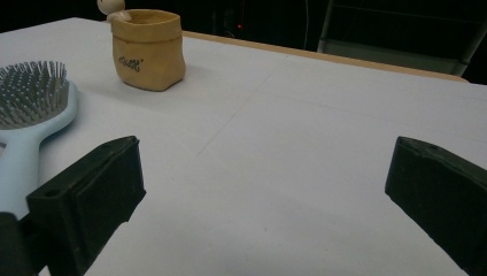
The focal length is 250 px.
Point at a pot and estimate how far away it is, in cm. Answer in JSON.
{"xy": [149, 48], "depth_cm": 26.8}
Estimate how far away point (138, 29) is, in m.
0.255
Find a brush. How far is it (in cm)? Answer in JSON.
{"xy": [36, 109], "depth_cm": 21.1}
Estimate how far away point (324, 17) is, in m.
1.500
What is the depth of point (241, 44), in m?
0.494
